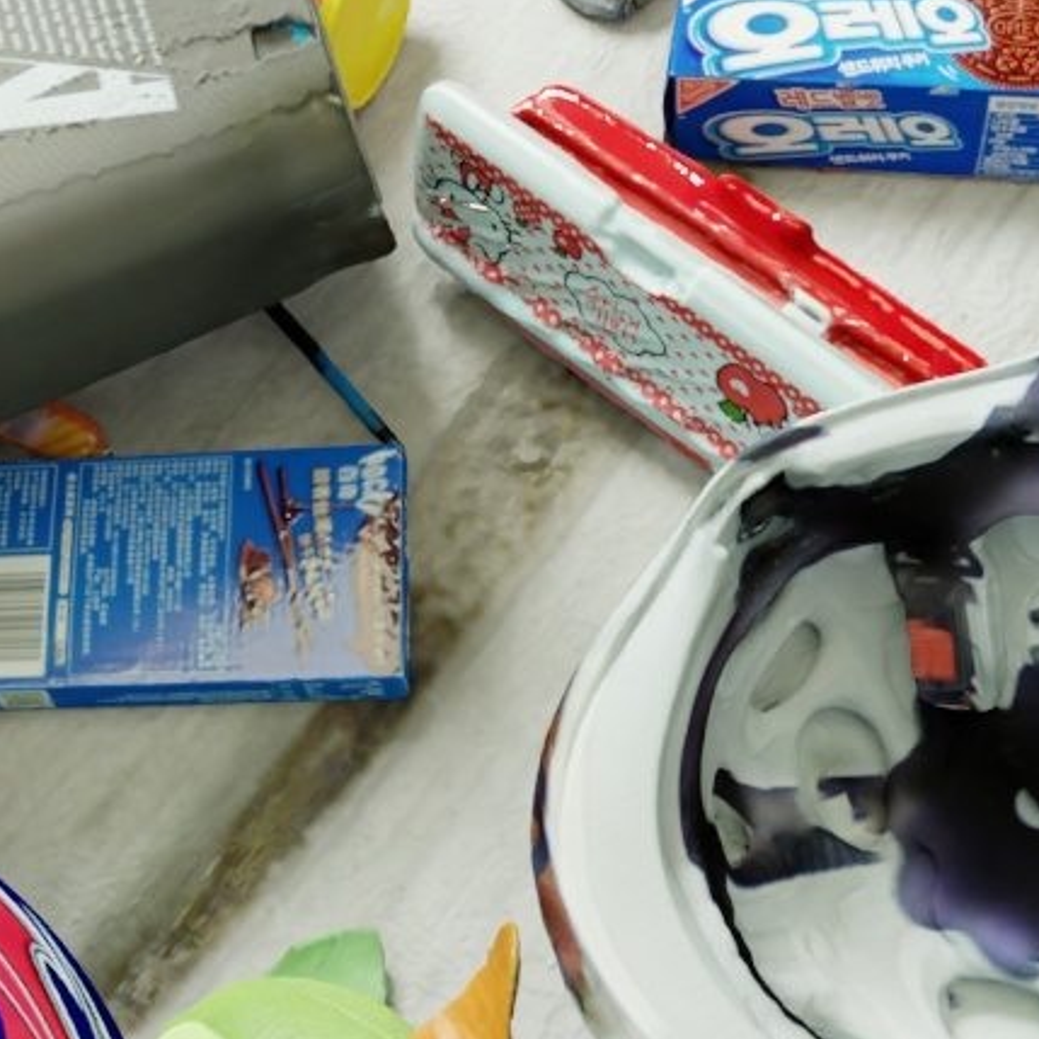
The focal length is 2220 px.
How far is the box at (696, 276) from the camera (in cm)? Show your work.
Edge pixels: (426, 90), (853, 403)
Actual span ≈ 17.7 cm
Apparent span = √((853 - 426)² + (403 - 90)²) = 529 px
Distance from the camera = focal length × actual span / apparent span = 2220 × 17.7 / 529 = 74.3 cm
